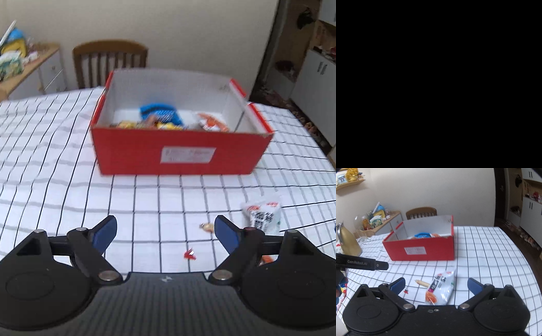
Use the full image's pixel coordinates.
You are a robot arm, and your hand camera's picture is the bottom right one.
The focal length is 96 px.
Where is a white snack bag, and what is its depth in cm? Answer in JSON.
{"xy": [442, 289], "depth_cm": 23.9}
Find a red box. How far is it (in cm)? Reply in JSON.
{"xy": [421, 250], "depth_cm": 33.7}
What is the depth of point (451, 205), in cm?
105.5
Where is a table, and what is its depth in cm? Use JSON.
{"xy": [490, 250], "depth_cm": 36.0}
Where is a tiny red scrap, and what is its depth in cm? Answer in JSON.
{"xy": [406, 291], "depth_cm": 27.7}
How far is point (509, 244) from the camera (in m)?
0.367
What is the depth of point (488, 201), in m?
0.926
